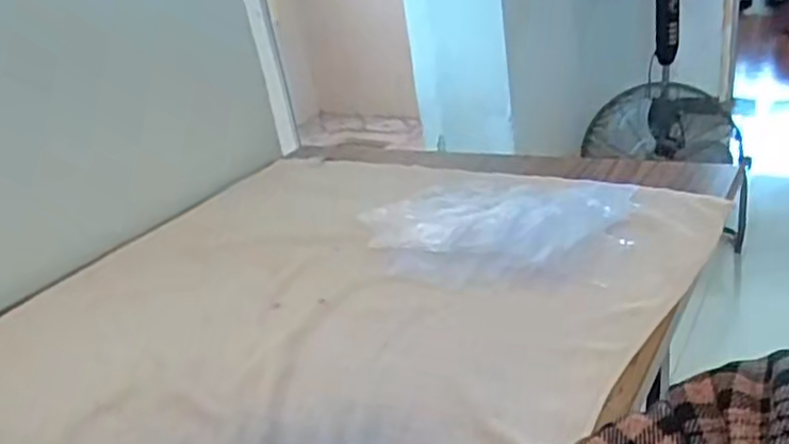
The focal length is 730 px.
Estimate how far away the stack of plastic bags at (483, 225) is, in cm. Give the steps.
Edges: (362, 223), (629, 223)
Actual size ~ 30.1 cm
Size in pixels = 629 - 362 = 267 px
Depth = focal length * actual size / size in pixels = 730 * 30.1 / 267 = 82.3 cm
